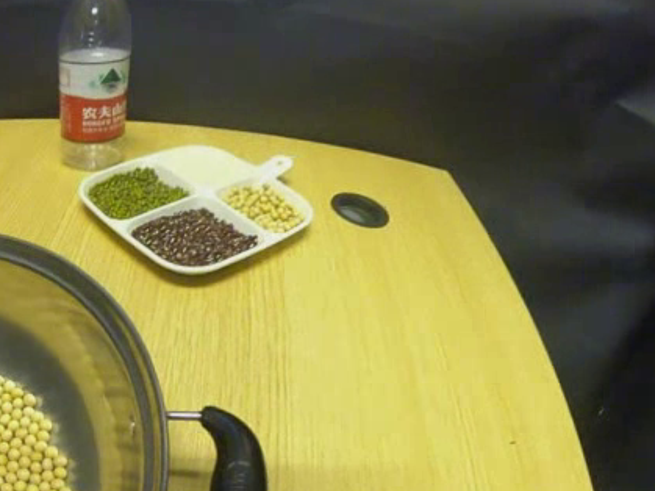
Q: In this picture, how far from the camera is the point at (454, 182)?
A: 610 millimetres
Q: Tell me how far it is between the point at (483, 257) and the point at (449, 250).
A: 39 millimetres
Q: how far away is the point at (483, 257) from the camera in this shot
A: 472 millimetres
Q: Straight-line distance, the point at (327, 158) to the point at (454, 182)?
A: 162 millimetres
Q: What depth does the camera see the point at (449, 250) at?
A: 461 millimetres
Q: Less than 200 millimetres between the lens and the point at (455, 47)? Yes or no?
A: No
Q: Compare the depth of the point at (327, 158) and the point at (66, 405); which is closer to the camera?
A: The point at (66, 405)
